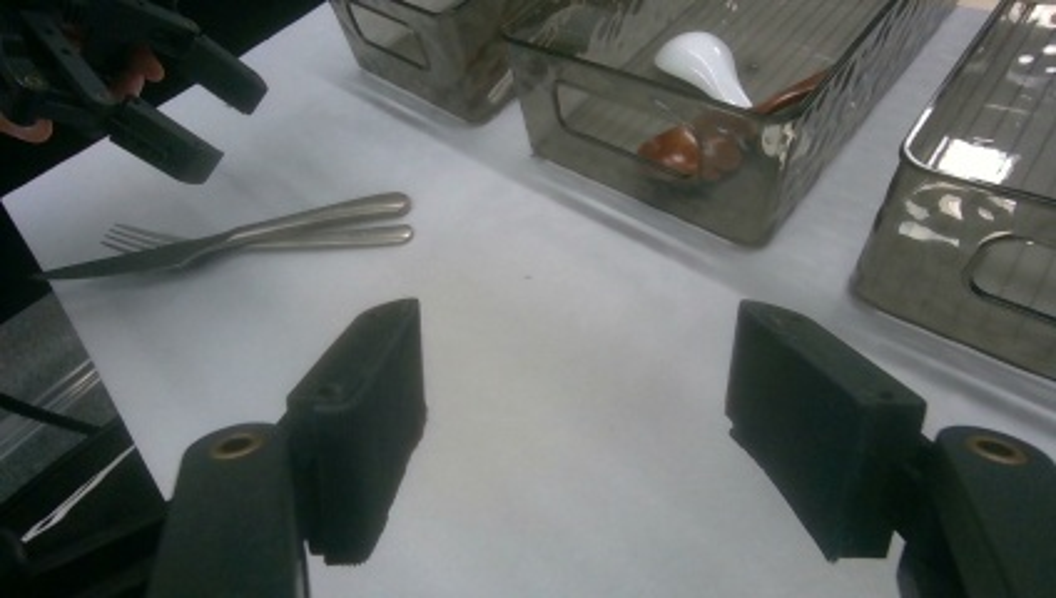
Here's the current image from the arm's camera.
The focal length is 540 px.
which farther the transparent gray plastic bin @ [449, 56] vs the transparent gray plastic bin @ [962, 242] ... the transparent gray plastic bin @ [449, 56]
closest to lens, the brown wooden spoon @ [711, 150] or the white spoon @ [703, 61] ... the brown wooden spoon
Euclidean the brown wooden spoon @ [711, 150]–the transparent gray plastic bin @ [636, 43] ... 171 mm
